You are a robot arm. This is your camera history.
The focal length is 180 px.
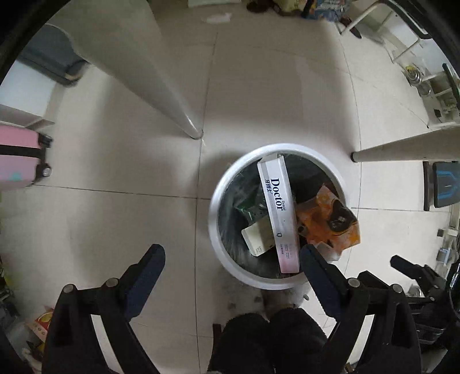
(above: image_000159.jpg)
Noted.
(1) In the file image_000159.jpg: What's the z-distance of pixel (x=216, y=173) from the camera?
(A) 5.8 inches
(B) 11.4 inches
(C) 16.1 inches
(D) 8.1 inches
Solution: (C)
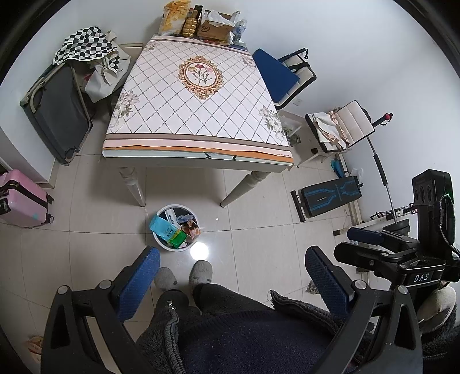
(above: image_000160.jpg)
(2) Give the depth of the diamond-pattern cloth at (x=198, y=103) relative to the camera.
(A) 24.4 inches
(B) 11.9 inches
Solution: (A)
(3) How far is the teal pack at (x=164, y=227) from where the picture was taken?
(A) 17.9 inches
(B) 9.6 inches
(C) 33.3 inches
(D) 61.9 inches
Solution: (C)
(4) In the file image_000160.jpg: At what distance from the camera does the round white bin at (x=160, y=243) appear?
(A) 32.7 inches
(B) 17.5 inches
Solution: (A)
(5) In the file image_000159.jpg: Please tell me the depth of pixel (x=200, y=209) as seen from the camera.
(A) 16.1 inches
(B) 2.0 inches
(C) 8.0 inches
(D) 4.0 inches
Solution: (A)
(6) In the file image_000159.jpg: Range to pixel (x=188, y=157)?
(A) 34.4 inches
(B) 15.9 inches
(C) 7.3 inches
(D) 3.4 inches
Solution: (B)
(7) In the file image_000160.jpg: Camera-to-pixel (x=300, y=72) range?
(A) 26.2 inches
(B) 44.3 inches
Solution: (B)
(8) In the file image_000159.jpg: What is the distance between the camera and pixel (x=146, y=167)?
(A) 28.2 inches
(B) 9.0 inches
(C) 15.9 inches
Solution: (C)
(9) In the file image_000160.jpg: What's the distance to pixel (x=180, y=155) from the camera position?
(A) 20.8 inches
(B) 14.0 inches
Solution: (A)
